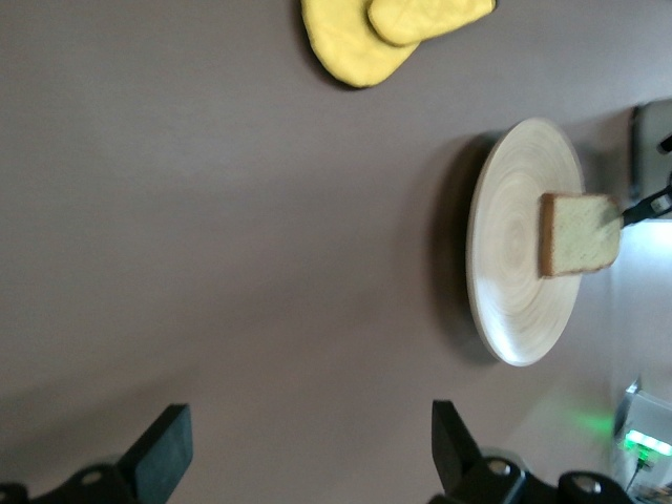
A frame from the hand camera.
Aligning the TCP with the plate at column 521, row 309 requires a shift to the right.
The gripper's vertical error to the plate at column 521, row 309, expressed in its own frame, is 3.7 centimeters down.
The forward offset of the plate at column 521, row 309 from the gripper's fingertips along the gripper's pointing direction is 35.9 centimeters.
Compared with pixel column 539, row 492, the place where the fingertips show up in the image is higher.
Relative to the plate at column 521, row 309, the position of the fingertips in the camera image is lower.
